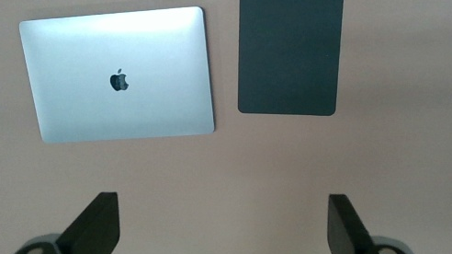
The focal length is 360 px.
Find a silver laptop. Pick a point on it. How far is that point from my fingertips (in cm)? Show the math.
Where the fingertips would meet: at (223, 212), depth ~ 16.4 cm
Silver laptop: at (120, 75), depth ~ 59.0 cm
Forward = object depth - fingertip depth = 59.0 - 16.4 = 42.6 cm
Right of the fingertips ~ -19.6 cm
Down from the fingertips ~ -6.5 cm
Total distance = sqrt(forward**2 + right**2 + down**2) = sqrt(42.6**2 + (-19.6)**2 + (-6.5)**2) = 47.3 cm
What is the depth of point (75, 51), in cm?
58.5
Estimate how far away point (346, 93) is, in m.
0.59
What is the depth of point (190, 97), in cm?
59.4
